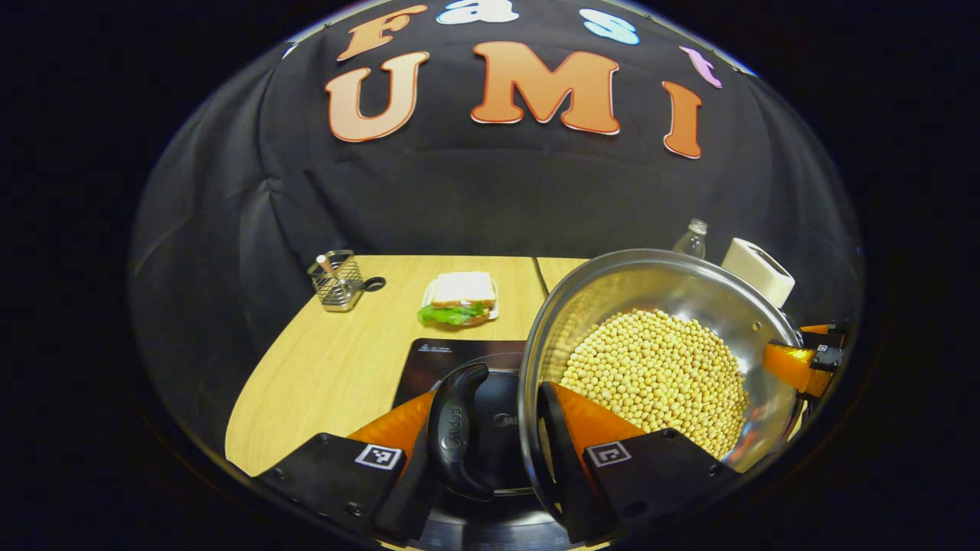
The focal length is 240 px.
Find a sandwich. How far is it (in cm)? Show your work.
Location: (461, 291)
Edge pixels: (431, 299), (496, 299)
Span in the image = 496 - 431 = 65 px
Actual span ~ 10.6 cm
Distance = focal length * actual span / span in the image = 240 * 10.6 / 65 = 39.1 cm
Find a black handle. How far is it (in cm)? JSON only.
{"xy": [450, 429], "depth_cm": 8.3}
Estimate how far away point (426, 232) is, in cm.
65.1
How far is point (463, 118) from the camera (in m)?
0.46
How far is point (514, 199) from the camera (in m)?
0.58
